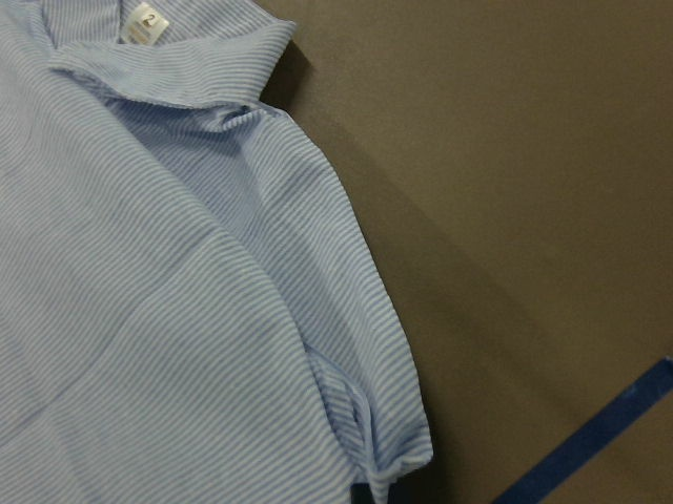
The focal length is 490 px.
**Question:** Camera-to-surface at <413, 387> range in mm? Use a full sentence.
**Answer:** From the lens, the surface at <413, 387> is about 163 mm away.

**Question:** Which is nearest the camera out of the surface at <516, 74> and the surface at <154, 453>? Use a full sentence.
**Answer:** For the surface at <516, 74> versus the surface at <154, 453>, closer to the camera is the surface at <154, 453>.

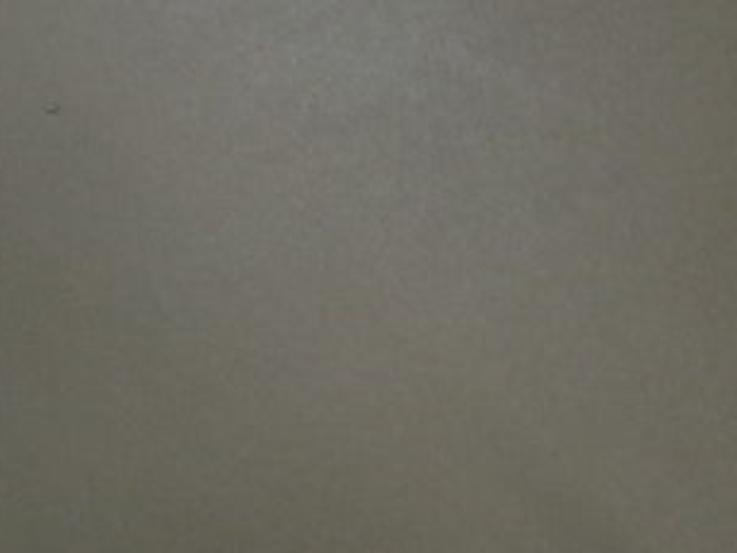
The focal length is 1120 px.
**Question:** Camera-to-surface at <274, 305> range in mm? Use a full sentence.
**Answer:** From the lens, the surface at <274, 305> is about 269 mm away.

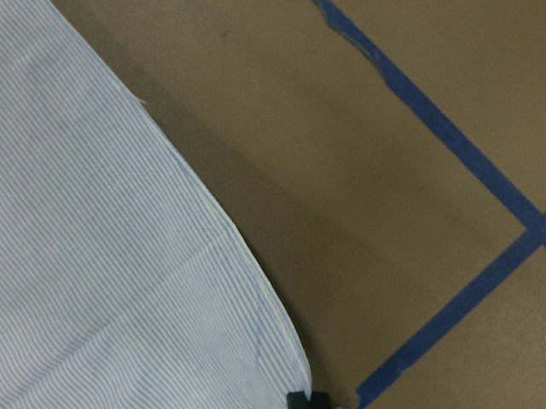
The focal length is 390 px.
**Question:** Camera-to-surface at <364, 275> range in mm? Use a full sentence.
**Answer:** From the lens, the surface at <364, 275> is about 193 mm away.

